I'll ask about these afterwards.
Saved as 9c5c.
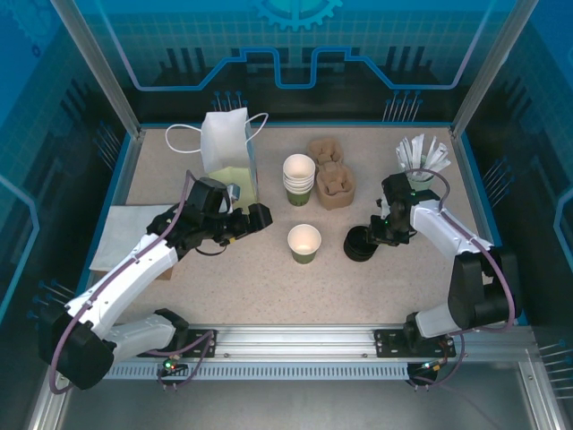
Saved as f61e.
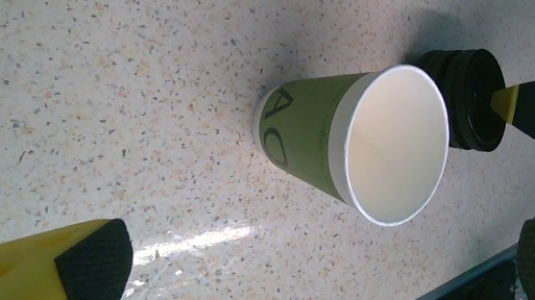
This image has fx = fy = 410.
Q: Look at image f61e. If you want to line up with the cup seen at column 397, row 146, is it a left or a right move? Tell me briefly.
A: right
